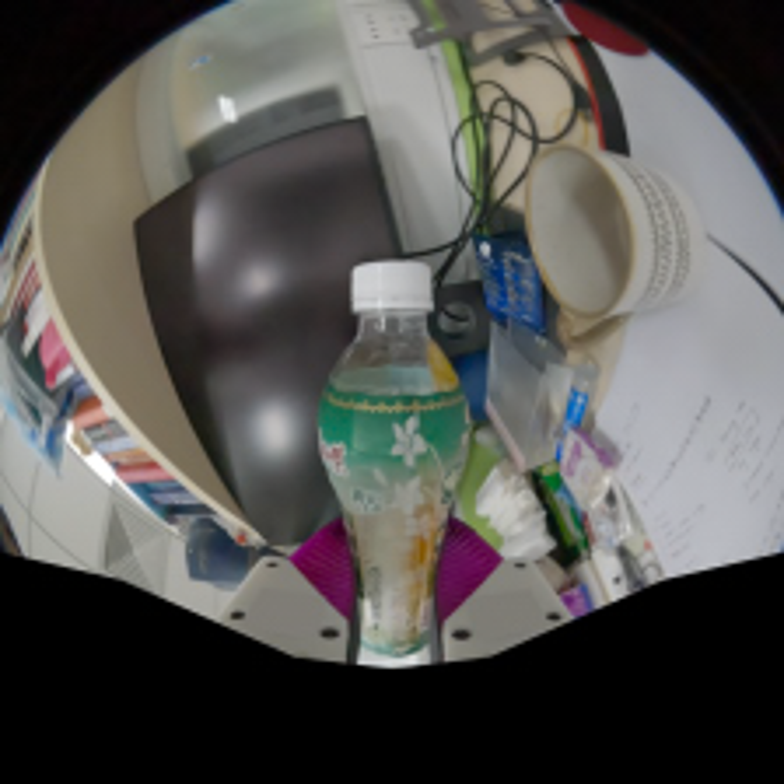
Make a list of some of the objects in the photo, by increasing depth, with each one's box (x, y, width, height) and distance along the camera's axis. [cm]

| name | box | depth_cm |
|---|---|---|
| blue packet | [472, 231, 74, 101] | 29.9 |
| green snack packet | [536, 462, 52, 102] | 31.8 |
| white crumpled tissue | [476, 458, 80, 102] | 36.6 |
| book | [150, 490, 50, 18] | 46.5 |

